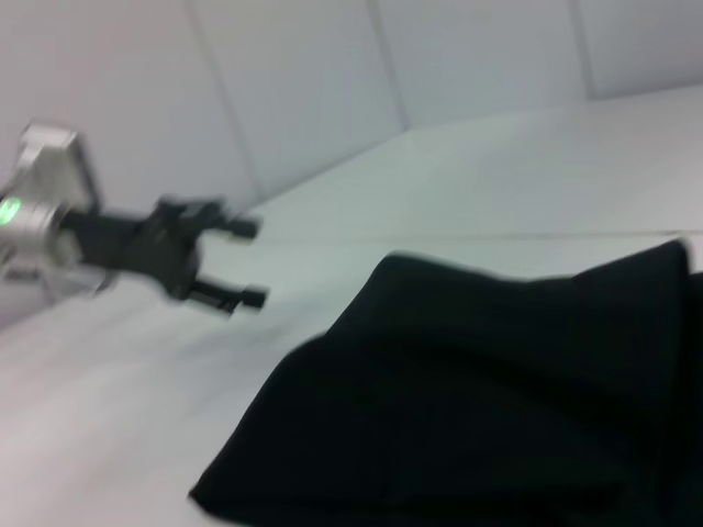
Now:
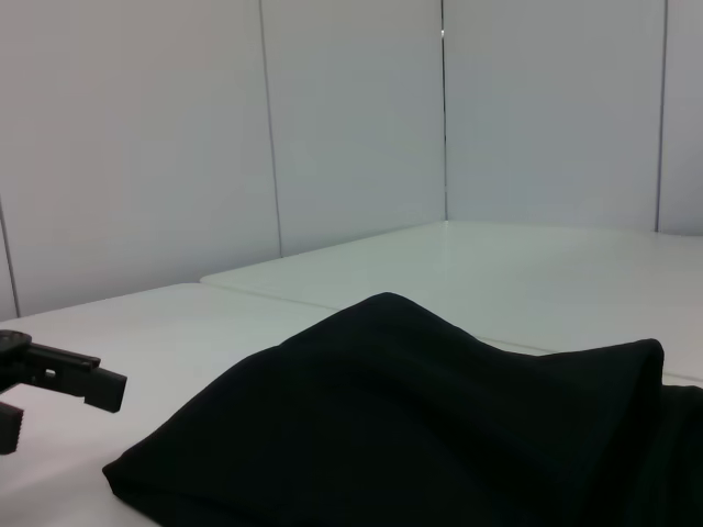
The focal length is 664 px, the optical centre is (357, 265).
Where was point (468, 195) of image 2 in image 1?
[423, 101]
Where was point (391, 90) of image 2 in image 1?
[328, 19]
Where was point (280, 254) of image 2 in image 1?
[261, 196]
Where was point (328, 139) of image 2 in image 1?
[280, 82]
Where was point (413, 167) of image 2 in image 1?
[366, 87]
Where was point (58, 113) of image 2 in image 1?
[34, 123]
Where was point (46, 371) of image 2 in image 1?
moved
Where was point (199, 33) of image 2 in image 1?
[136, 16]
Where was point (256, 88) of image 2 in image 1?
[201, 52]
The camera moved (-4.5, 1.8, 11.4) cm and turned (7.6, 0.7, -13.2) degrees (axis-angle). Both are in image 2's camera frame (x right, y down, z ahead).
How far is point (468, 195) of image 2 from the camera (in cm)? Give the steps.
In image 1: (423, 101)
Lens distortion: small
With the camera's turn undone = (423, 101) rotated by (-7.6, -0.7, 13.2) degrees = (438, 209)
Disparity in x = 438 - 468 = -30 px
Pixels from centre = 438 - 357 = 81 px
Depth = (focal length * move right - pixels from centre * move ahead) / disparity = (664 * (-4.5) - 81 * 11.4) / (-30) = (-2988 - 923.4) / (-30) = -3911.4 / (-30) = 130.4 cm
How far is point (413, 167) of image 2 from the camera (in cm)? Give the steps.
In image 1: (366, 87)
Lens distortion: small
With the camera's turn undone = (366, 87) rotated by (-7.6, -0.7, 13.2) degrees = (387, 184)
Disparity in x = 387 - 413 = -26 px
Pixels from centre = 387 - 357 = 30 px
Depth = (focal length * move right - pixels from centre * move ahead) / disparity = (664 * (-4.5) - 30 * 11.4) / (-26) = (-2988 - 342) / (-26) = -3330 / (-26) = 128.1 cm
